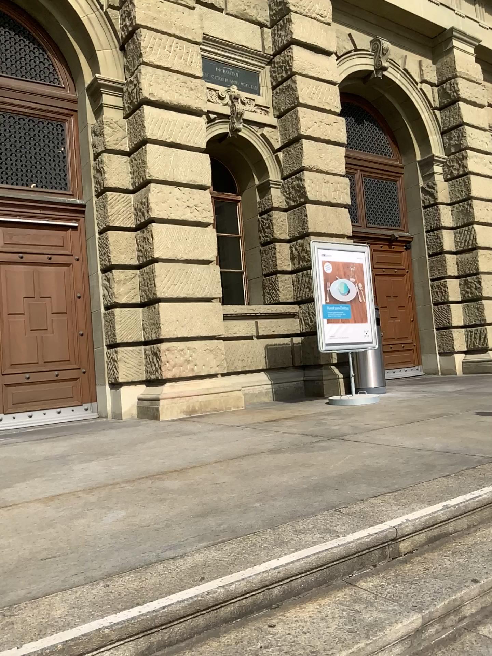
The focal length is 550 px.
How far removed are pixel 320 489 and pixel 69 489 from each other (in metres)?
1.46

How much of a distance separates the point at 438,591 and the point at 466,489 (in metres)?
0.70

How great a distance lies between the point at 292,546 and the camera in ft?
6.44

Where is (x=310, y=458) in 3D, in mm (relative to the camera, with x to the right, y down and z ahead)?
(409, 866, 3432)

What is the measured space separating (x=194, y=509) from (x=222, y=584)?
0.82m

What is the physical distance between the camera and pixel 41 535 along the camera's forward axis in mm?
2299

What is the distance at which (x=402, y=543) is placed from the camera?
2195 millimetres

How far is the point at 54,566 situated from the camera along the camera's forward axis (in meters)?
1.93

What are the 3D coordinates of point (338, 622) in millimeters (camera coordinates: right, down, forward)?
(288, 932, 1687)

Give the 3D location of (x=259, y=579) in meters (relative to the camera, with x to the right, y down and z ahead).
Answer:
(0.04, 0.82, 1.74)

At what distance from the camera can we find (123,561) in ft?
6.35

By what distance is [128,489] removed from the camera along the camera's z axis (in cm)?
299

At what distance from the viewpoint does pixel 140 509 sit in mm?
2551

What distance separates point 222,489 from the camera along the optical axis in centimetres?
283

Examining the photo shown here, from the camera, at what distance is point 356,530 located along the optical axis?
2.08m
